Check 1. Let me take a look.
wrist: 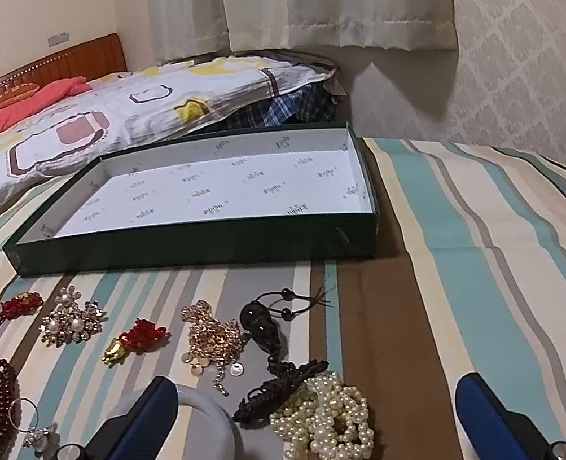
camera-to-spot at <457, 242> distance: 23.5 cm.
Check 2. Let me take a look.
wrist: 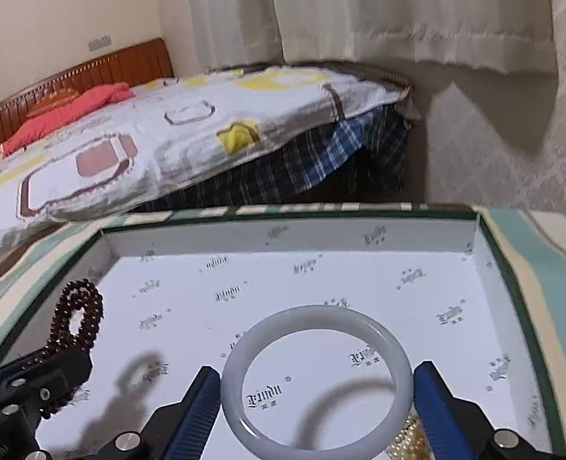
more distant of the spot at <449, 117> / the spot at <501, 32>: The spot at <449, 117>.
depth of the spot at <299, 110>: 70.6 cm.
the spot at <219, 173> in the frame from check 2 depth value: 66.3 cm.
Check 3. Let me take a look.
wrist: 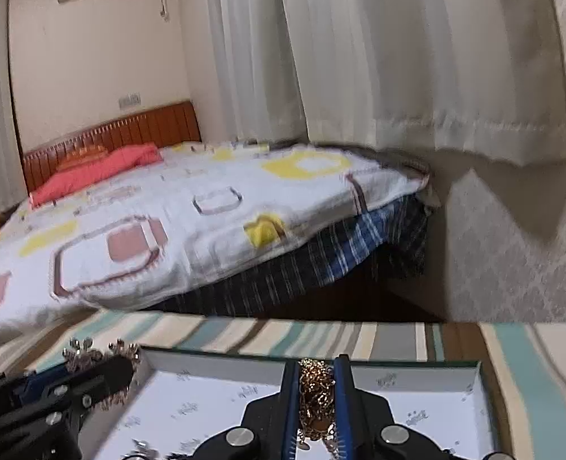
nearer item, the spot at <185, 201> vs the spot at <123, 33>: The spot at <185, 201>.
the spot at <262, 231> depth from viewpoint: 70.4 cm.
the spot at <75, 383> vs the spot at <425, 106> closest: The spot at <75, 383>.
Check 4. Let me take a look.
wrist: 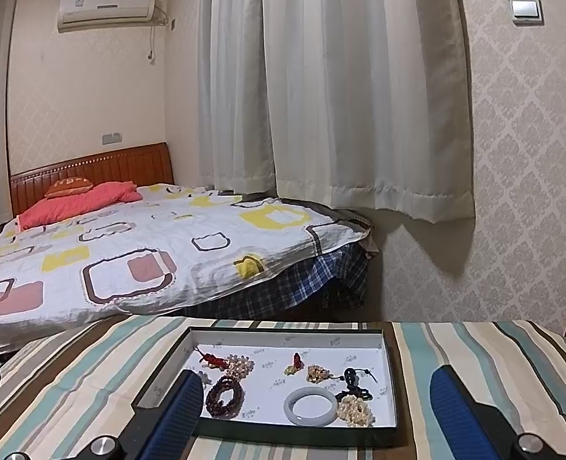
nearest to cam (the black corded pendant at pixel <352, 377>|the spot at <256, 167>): The black corded pendant at pixel <352, 377>.
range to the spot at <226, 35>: 157.0 cm.
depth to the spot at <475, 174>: 83.8 cm.
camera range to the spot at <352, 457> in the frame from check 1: 11.1 cm.
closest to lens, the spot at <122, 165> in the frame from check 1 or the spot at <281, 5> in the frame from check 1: The spot at <122, 165> in the frame from check 1.
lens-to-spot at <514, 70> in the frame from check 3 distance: 46.9 cm.
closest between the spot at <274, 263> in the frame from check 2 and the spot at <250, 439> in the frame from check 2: The spot at <250, 439> in the frame from check 2.
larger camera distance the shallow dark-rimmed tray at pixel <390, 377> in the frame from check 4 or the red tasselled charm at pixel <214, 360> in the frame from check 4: The red tasselled charm.
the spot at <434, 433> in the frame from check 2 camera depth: 8.2 cm.
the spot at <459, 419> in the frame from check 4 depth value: 7.9 cm.
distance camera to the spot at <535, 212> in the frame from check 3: 60.5 cm.
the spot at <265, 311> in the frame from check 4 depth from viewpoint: 102.6 cm.
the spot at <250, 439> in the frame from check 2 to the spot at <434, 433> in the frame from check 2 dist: 6.0 cm.
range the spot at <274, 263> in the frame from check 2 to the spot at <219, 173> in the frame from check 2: 44.0 cm.
